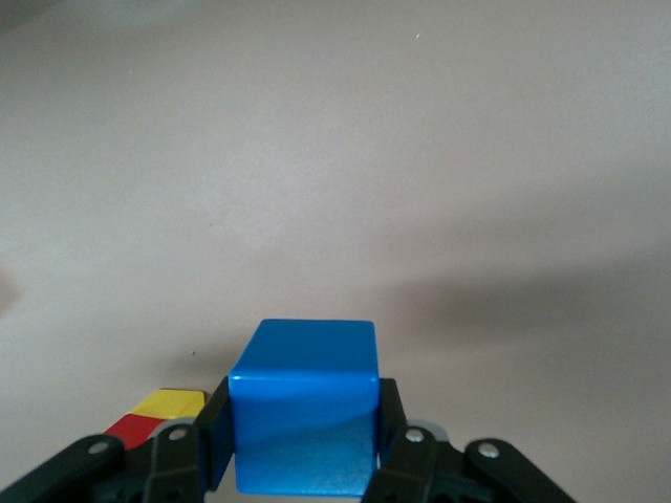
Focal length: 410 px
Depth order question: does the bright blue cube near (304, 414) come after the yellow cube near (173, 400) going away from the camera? nope
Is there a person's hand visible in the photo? No
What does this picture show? A black gripper holds a blue block over a plain pale surface, with red and yellow block shapes partly visible behind its left finger.
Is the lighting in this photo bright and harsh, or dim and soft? Dim and soft
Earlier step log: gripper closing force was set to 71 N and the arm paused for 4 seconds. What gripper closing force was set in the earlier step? 71 N
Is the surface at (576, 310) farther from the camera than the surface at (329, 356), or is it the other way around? surface at (576, 310)
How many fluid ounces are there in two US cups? 16 fluid ounces
